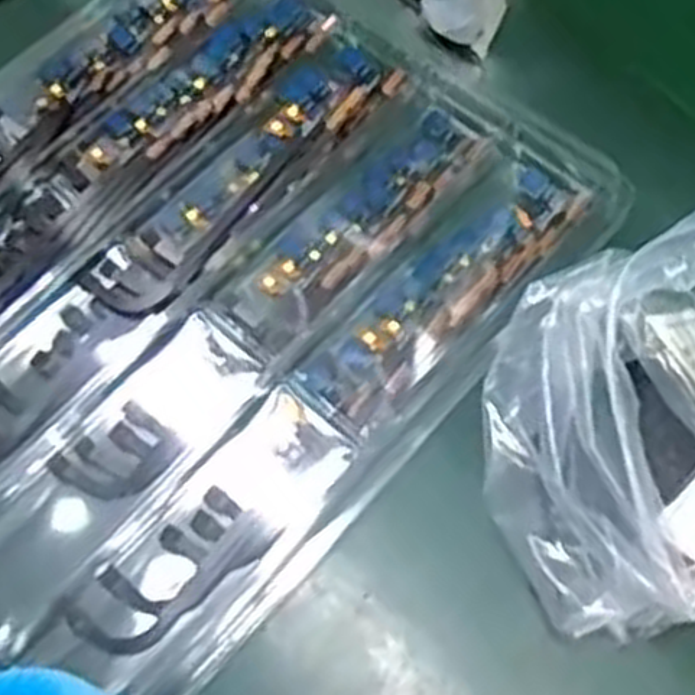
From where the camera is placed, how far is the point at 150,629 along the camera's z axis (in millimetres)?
359

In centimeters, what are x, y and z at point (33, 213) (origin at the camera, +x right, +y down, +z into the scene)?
(-11.5, -5.0, 41.6)

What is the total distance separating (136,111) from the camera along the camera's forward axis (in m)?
0.433

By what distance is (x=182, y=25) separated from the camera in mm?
453

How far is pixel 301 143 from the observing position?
1.397 ft

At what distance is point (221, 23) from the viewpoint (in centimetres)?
45.3

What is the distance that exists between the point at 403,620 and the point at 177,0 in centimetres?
26.6

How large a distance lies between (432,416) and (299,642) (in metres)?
0.084

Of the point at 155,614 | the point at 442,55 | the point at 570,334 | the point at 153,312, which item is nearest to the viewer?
the point at 570,334

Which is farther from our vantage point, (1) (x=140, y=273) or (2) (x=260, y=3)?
(2) (x=260, y=3)

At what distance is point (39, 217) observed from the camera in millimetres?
416

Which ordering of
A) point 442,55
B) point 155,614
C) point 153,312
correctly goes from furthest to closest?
point 442,55, point 153,312, point 155,614

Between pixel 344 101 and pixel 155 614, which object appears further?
pixel 344 101

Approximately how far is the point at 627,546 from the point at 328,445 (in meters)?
0.107

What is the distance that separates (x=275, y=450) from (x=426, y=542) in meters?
0.058

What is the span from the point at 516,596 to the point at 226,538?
0.311 ft

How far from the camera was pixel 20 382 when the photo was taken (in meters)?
0.398

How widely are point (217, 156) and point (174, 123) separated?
0.023 m

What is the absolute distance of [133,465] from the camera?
1.253 ft

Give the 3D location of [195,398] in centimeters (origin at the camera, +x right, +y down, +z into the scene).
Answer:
(-5.1, 1.7, 38.5)

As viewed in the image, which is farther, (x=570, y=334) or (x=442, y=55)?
(x=442, y=55)

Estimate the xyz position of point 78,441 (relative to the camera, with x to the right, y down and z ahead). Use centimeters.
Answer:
(-9.0, 3.1, 38.5)

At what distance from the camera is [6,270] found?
407 mm
